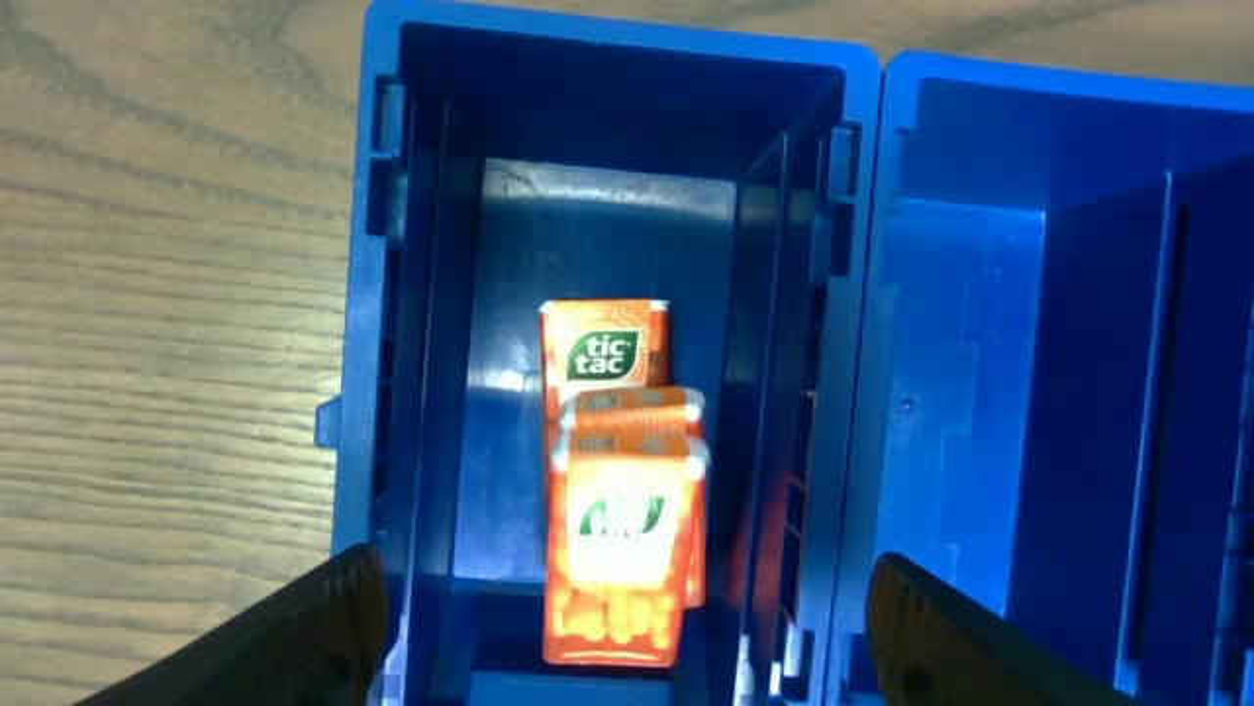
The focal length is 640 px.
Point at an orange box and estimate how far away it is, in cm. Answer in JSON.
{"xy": [629, 477], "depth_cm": 15.3}
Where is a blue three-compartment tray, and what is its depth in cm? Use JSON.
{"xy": [937, 238], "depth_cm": 20.1}
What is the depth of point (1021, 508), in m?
0.20
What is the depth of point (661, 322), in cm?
18.1
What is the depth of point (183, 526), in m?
0.20
